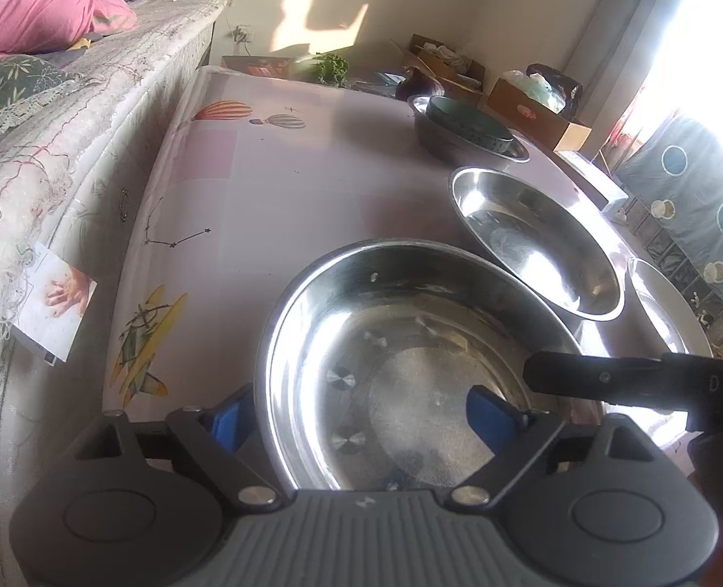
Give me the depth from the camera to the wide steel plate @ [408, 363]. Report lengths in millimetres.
184 millimetres
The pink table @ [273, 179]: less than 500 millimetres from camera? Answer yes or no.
yes
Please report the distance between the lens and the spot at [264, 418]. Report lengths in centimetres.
11.4 centimetres
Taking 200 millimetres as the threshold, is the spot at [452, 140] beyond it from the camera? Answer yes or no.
yes
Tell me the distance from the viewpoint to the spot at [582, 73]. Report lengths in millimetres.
1250 millimetres
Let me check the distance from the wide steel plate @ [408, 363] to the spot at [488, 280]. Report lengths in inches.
2.8 inches
